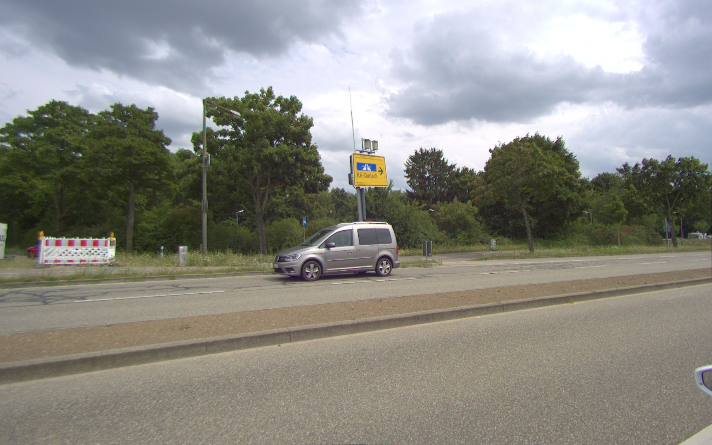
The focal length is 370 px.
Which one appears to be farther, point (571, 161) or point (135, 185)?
point (571, 161)

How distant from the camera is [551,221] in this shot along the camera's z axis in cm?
4617

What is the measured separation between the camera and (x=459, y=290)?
7.42 meters

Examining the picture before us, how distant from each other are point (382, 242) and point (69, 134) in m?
34.7

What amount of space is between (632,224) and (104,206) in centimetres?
6565

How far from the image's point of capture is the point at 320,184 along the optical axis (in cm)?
2801

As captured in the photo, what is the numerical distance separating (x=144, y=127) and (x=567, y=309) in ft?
107

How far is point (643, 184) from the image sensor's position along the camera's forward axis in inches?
1634

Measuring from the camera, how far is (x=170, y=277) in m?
11.5

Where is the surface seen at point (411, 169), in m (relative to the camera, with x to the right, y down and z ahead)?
(9.13, -9.30, 63.12)

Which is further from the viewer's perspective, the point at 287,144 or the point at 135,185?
the point at 135,185

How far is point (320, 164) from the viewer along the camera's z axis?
95.3 feet

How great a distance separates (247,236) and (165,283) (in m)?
20.3

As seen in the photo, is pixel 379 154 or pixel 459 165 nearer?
pixel 379 154

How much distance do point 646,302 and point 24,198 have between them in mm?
59149

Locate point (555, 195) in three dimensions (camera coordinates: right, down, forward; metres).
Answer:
(20.16, -2.90, 37.37)

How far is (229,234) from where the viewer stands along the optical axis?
28.8 m

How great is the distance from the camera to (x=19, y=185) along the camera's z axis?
39.9 meters

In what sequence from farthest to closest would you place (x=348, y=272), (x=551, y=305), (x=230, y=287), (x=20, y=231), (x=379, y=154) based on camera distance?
1. (x=20, y=231)
2. (x=379, y=154)
3. (x=348, y=272)
4. (x=230, y=287)
5. (x=551, y=305)

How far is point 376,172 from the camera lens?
55.5 feet

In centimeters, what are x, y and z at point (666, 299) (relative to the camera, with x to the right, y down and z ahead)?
(644, 149, 763)

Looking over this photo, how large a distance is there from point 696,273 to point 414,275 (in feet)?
27.3

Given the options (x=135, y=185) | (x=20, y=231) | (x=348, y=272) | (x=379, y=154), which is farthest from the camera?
(x=20, y=231)
